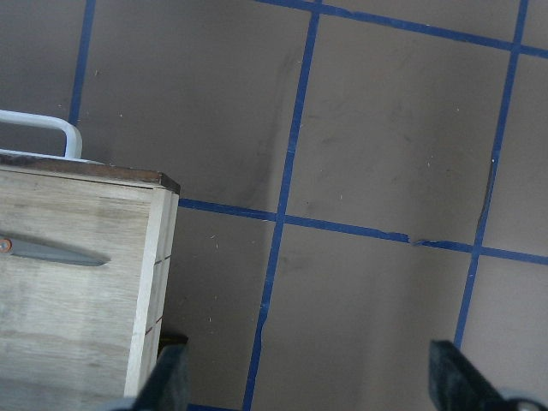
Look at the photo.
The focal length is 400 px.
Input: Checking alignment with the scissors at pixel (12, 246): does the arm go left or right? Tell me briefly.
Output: Left, I think.
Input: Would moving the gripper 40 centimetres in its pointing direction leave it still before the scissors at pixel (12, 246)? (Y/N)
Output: N.
